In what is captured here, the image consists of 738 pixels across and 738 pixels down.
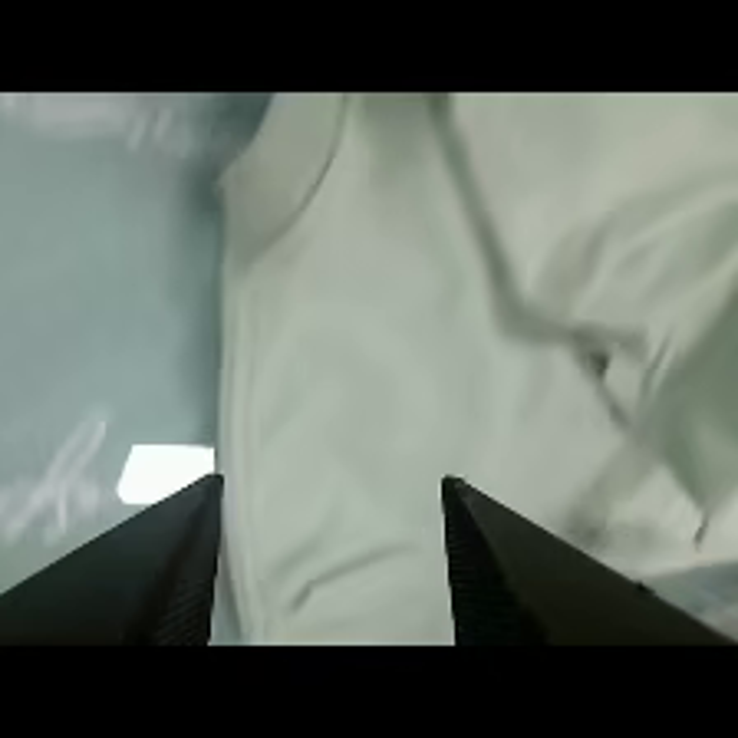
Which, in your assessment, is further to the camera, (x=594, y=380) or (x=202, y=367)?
(x=594, y=380)

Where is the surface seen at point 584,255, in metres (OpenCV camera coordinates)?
(0.093, -0.049, 0.307)

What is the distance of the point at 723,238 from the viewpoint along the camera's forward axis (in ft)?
1.166

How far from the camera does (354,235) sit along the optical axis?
0.799ft

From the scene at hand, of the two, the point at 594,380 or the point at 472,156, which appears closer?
the point at 472,156

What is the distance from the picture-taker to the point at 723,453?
0.459 metres

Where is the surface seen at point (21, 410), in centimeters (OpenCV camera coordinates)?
(-8.5, 0.8, 20.9)

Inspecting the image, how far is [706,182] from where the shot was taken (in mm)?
330

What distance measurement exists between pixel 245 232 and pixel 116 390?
0.057 metres

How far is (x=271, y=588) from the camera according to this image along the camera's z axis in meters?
0.288

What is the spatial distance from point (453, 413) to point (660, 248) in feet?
0.383

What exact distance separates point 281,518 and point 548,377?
5.07 inches

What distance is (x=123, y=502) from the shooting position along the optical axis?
0.241m

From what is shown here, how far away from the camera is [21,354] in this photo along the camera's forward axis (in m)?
0.202

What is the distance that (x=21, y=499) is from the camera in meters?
0.221

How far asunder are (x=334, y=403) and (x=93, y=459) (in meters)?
0.082

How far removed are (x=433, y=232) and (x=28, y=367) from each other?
0.132 meters

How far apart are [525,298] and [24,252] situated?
0.181 metres

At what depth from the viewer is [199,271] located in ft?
0.718

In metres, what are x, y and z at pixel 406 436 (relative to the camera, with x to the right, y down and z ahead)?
(0.024, 0.021, 0.298)

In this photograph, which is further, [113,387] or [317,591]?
[317,591]
